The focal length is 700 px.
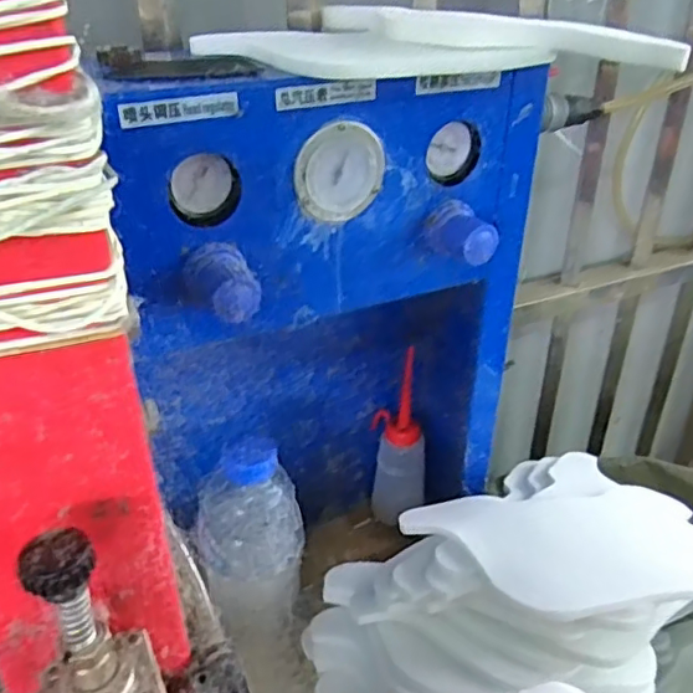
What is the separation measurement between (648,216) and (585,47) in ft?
1.326

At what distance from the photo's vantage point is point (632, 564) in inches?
19.59

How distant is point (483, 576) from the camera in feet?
1.568

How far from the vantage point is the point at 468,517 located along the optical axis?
1.723ft

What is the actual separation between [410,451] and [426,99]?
34.8 cm

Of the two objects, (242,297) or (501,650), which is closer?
(242,297)

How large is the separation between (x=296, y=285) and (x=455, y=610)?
26.5 cm

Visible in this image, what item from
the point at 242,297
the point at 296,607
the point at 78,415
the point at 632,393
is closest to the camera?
the point at 78,415

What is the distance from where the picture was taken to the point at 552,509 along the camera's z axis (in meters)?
0.534

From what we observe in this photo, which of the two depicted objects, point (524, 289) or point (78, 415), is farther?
point (524, 289)

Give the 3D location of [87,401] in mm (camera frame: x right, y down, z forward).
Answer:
(-70, 15, 187)

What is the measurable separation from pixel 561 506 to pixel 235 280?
0.324m

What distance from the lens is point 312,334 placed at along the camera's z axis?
58.6 centimetres

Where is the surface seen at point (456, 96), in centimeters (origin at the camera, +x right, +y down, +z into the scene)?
(6.7, -15.3, 42.6)

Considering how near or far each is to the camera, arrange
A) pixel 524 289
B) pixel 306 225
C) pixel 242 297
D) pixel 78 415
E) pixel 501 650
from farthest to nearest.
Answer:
pixel 524 289 → pixel 501 650 → pixel 306 225 → pixel 242 297 → pixel 78 415

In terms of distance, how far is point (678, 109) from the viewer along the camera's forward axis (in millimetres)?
691

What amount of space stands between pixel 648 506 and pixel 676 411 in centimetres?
50.3

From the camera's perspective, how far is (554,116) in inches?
20.92

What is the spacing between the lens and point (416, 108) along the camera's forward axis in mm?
414

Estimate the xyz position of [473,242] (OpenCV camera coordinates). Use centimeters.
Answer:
(8.0, -6.5, 44.0)

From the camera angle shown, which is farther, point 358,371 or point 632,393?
point 632,393

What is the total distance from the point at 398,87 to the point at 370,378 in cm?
30.3

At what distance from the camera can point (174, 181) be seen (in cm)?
38.0
